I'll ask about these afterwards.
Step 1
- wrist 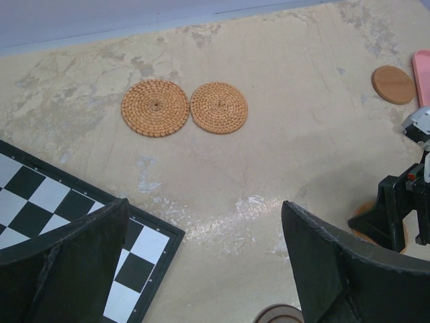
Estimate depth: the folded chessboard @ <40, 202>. 32.5 centimeters
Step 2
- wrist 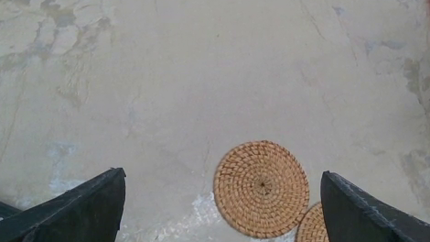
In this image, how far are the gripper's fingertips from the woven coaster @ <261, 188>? 25.1 centimeters
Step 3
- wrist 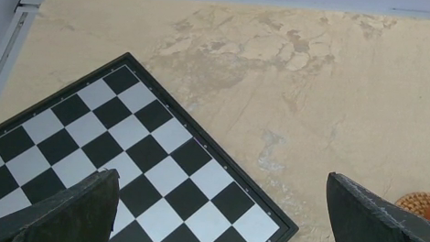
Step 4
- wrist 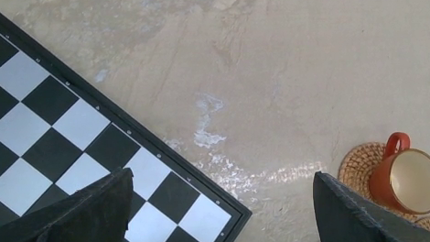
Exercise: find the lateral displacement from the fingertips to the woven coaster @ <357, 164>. Right 14.0 centimeters
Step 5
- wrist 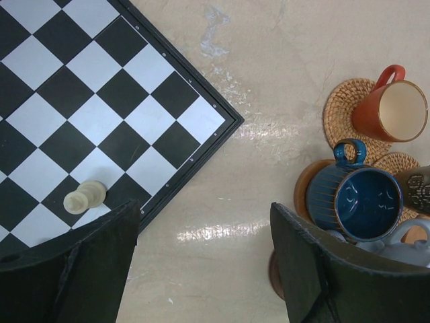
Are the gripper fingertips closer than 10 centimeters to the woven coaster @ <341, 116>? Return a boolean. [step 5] False
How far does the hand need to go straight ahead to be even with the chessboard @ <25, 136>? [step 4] 11.6 centimeters
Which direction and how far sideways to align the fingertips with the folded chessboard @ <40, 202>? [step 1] Left 21.5 centimeters
